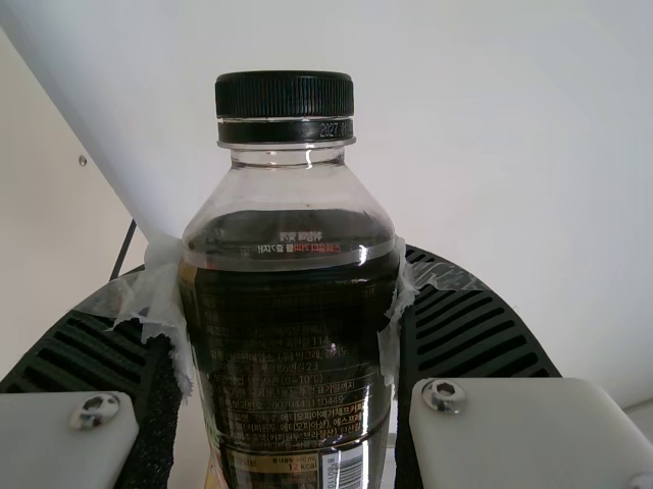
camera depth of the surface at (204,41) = 0.506 m
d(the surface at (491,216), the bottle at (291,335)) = 0.632 m
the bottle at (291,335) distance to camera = 0.091 m
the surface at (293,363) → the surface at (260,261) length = 0.025 m
